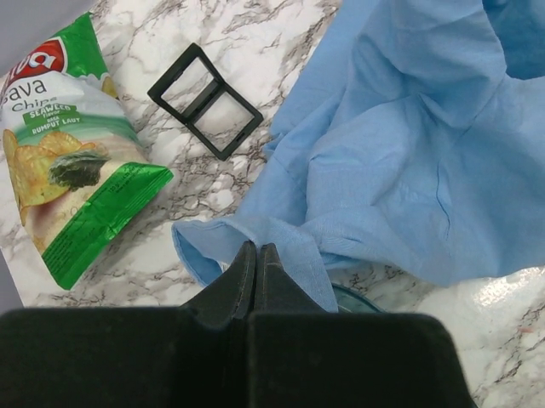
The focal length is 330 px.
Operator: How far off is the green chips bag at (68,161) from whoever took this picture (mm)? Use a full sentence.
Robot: The z-distance from the camera to the green chips bag at (68,161) is 302 millimeters.
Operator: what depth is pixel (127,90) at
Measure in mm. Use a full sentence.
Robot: Relative to the camera, pixel (127,90) sits at a depth of 425 millimeters.
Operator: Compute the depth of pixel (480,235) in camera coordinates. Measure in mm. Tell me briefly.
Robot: The distance from the camera to pixel (480,235) is 284 millimeters.
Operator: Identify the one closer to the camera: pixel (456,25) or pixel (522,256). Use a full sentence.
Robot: When pixel (456,25) and pixel (522,256) are compared by distance to the camera, the closer is pixel (456,25).
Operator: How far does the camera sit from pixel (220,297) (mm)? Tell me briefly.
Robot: Along the camera's viewing axis, pixel (220,297) is 87 millimeters out.
